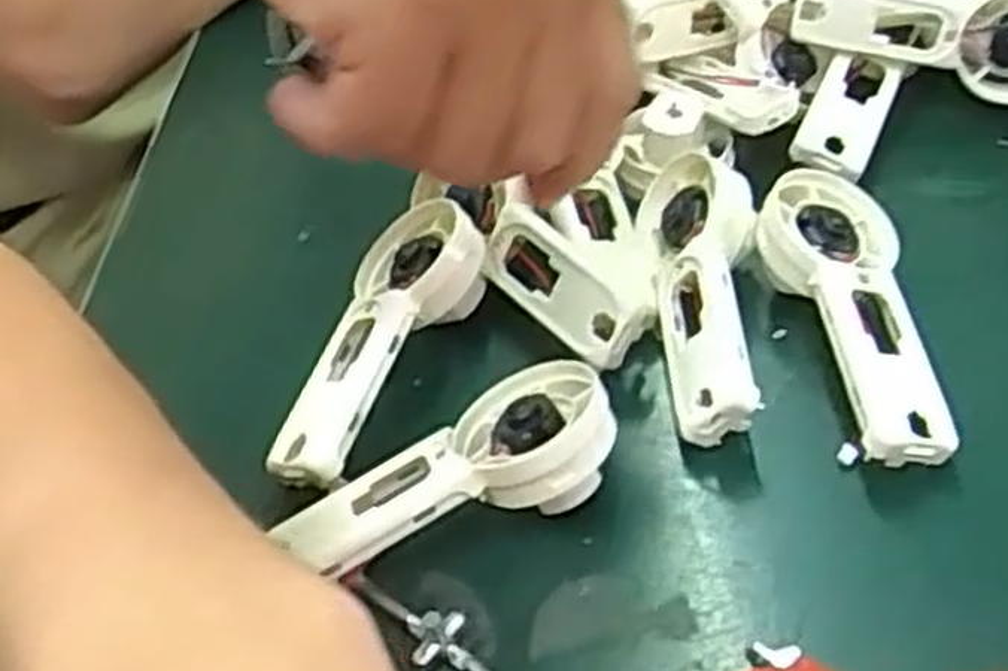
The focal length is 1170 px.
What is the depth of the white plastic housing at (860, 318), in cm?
32.0
